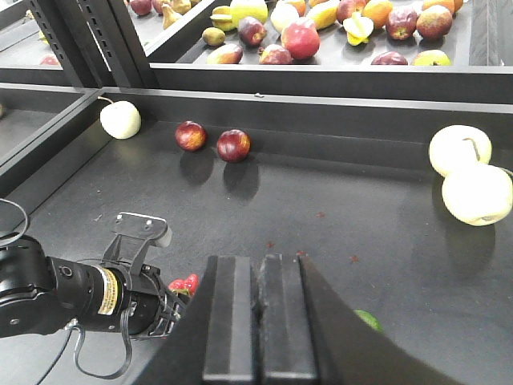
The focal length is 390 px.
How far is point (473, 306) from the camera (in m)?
0.466
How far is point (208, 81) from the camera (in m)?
0.949
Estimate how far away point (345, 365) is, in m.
0.069
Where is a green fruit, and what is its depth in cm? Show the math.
Position in the image: (212, 35)
Opposite edges: (202, 36), (224, 36)
Apparent size = 224 − 202 = 22 px
Actual size ≈ 6.9 cm
Distance from the camera = focal length × actual size / apparent size = 390 × 6.9 / 22 = 122.3 cm
